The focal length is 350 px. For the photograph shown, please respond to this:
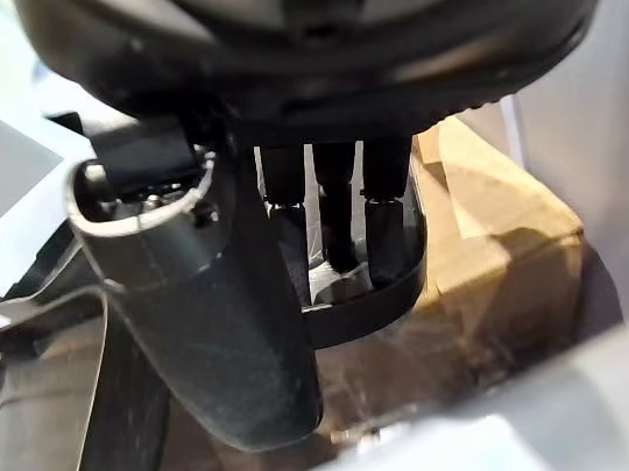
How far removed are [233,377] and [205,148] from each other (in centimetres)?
4.8

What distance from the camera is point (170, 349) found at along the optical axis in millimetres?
68

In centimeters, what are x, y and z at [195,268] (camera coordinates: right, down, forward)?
(-2.1, 0.6, 6.1)

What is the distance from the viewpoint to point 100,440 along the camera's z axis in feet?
0.472

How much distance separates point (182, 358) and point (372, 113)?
0.196ft

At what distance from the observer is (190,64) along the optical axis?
0.050 m

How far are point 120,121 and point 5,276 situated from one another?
1.457 feet

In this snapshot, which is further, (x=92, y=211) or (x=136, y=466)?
(x=136, y=466)

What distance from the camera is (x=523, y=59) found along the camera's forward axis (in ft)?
0.177

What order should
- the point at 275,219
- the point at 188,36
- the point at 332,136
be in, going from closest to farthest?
the point at 188,36
the point at 332,136
the point at 275,219

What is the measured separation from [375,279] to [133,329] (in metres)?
0.081

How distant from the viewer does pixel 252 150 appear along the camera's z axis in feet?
0.230

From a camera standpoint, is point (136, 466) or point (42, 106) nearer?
point (42, 106)

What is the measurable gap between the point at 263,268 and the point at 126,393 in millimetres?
134

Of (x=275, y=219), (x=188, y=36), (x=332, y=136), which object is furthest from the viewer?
(x=275, y=219)

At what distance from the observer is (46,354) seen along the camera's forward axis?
20.9 cm

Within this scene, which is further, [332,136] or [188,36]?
[332,136]

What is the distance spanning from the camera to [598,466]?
140 mm

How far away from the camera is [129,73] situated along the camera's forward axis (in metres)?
0.051

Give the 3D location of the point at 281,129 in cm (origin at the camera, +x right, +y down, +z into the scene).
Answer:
(-0.6, -2.0, 6.5)

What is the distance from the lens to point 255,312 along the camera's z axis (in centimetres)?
6.9

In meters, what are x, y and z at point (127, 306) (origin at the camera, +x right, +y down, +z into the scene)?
(-0.034, 0.013, 0.062)
